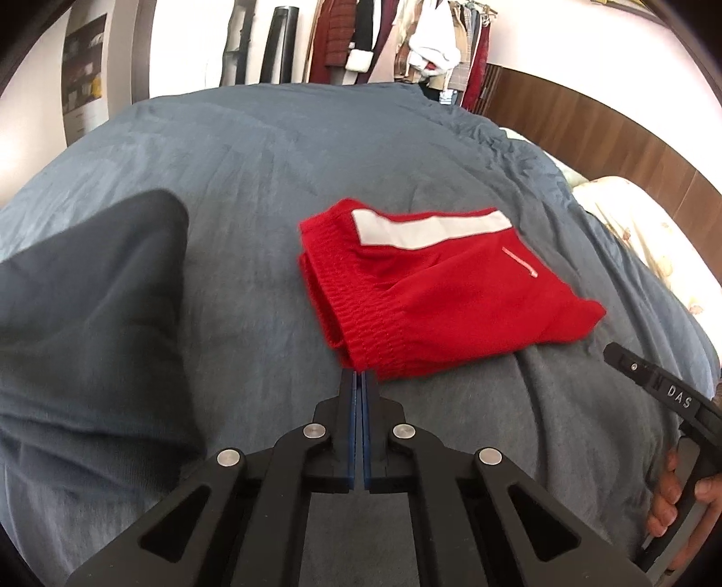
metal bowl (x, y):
No metal bowl in this image
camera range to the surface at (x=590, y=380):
18 centimetres
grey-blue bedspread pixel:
(x=253, y=181)
